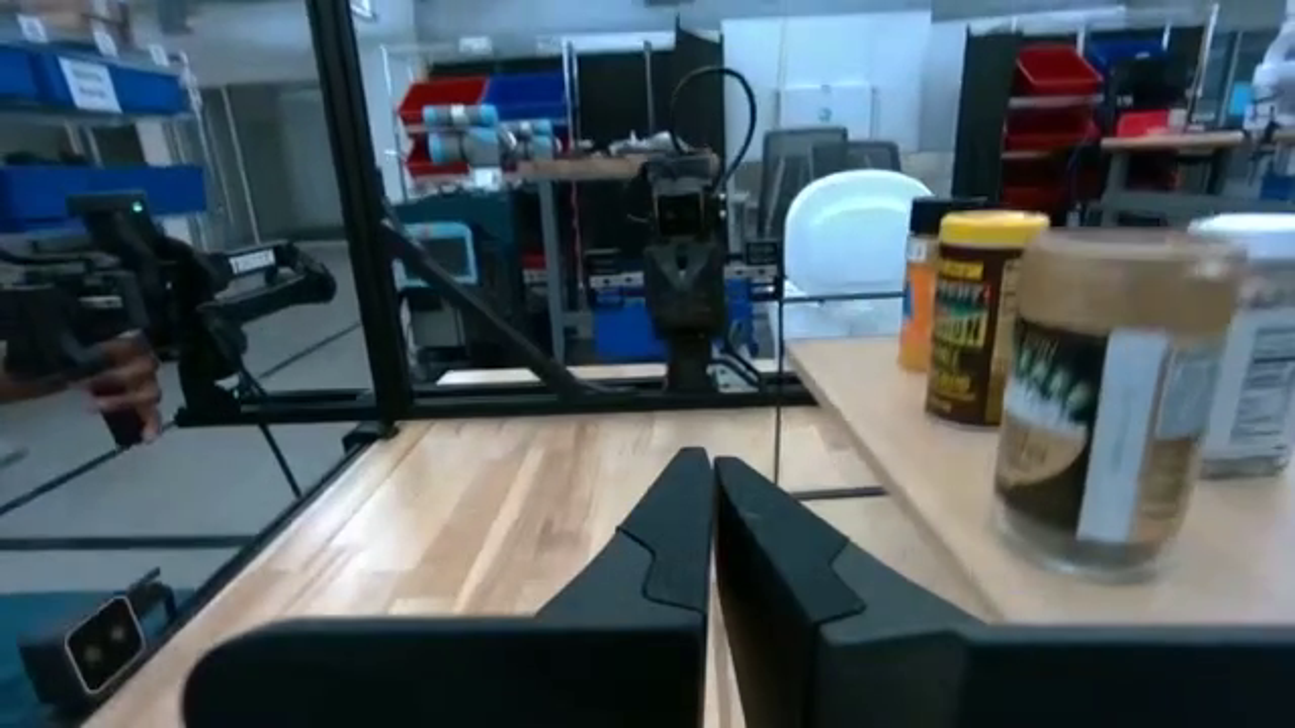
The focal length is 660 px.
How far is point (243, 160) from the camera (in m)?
4.192
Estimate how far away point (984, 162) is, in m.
4.225
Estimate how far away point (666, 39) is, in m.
3.599
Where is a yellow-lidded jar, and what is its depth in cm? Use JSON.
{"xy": [986, 235], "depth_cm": 31.0}
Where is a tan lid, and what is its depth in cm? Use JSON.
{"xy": [1117, 280], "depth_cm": 19.1}
